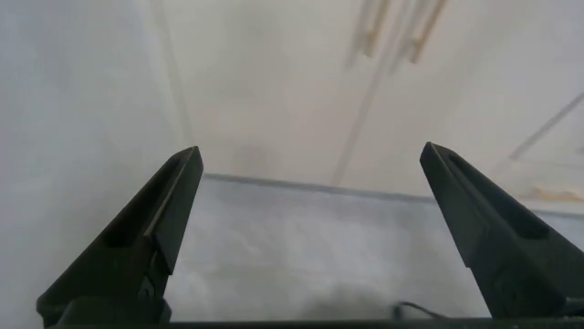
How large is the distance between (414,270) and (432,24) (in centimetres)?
66.7

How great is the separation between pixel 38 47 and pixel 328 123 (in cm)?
49.2

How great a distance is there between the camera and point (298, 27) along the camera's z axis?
0.480 meters

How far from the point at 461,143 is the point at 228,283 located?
673 millimetres

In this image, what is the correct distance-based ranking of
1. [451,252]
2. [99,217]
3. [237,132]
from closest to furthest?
[99,217]
[237,132]
[451,252]

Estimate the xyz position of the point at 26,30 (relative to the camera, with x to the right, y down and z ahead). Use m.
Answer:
(-0.252, -0.131, 0.275)

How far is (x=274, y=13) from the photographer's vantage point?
1.518ft

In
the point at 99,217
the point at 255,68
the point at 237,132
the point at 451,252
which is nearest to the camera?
the point at 99,217

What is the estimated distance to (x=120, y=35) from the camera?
1.382 ft

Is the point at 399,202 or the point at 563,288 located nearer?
the point at 563,288

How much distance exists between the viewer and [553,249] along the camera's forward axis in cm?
7.4

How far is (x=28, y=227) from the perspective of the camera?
30.6 centimetres

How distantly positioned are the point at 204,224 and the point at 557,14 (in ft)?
2.832

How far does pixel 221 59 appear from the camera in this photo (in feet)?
1.740

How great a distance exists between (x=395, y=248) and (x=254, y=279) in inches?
16.85

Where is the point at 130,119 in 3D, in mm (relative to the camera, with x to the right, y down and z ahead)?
(-266, -81, 481)

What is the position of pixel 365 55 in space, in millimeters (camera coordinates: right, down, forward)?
(130, -198, 514)

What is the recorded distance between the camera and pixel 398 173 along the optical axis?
78.3cm

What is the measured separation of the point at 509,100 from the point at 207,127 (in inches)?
25.04

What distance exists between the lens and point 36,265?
32.3 centimetres

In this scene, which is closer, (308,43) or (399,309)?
(308,43)

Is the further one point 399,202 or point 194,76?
point 399,202

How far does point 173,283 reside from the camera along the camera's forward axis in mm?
744
